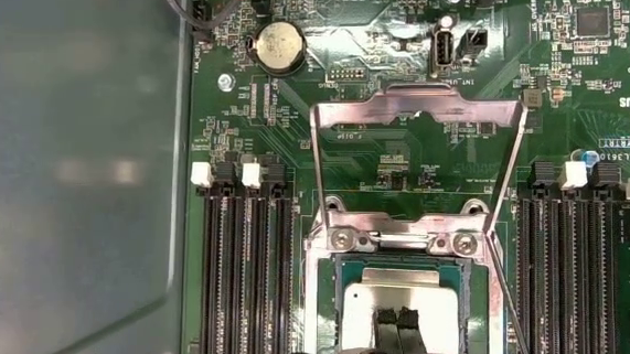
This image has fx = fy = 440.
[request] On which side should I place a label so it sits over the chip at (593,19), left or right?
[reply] right
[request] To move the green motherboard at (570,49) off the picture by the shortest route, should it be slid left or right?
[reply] right
